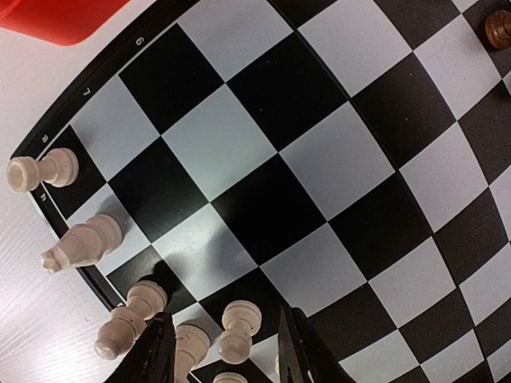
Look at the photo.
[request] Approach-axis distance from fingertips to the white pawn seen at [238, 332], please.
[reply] 0.6 cm
